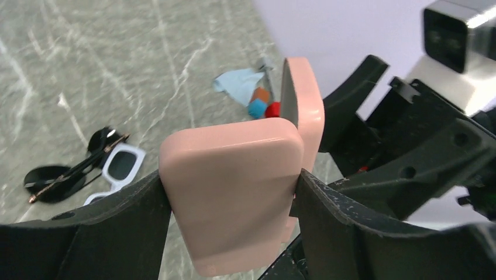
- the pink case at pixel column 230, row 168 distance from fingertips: 3.2 cm
